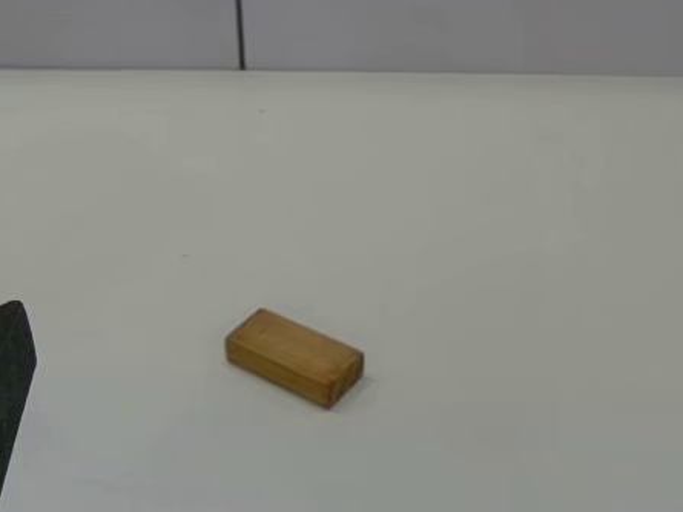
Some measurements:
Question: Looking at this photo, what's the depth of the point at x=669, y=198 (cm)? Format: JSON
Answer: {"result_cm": 59.0}

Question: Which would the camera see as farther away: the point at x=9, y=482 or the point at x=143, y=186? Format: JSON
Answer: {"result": "point at x=143, y=186"}

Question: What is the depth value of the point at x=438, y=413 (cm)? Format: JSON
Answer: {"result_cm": 43.3}

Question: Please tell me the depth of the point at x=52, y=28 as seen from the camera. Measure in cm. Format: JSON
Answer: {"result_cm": 70.7}

